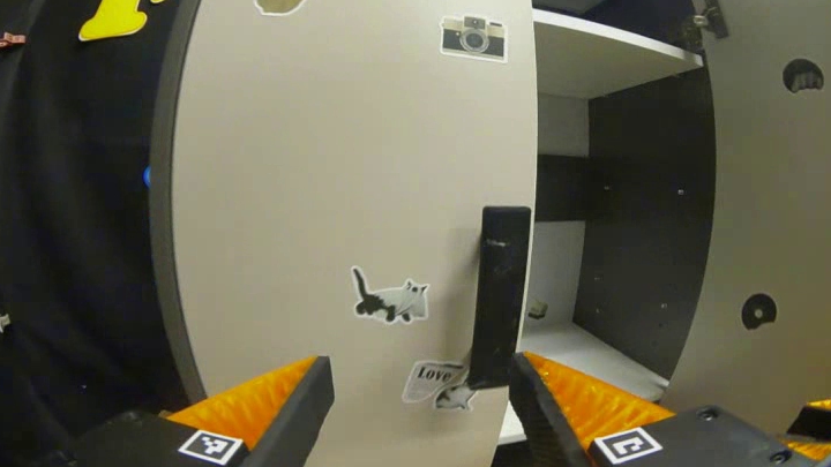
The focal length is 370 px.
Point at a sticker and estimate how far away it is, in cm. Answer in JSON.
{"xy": [390, 304], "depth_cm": 23.9}
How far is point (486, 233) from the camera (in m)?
0.21
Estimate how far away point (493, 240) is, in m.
0.21
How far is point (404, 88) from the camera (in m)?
0.23
